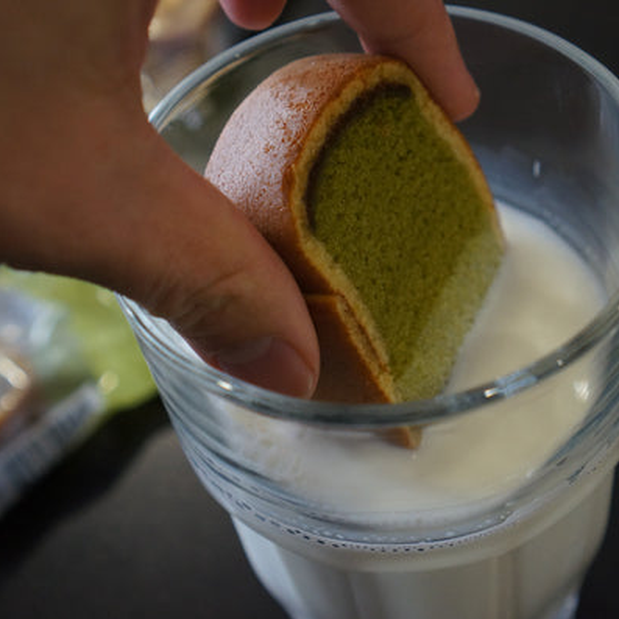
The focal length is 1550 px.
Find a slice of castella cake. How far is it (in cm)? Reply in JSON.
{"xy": [365, 217], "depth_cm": 23.5}
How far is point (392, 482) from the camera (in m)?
0.227
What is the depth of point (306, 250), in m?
0.220
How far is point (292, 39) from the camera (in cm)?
26.4
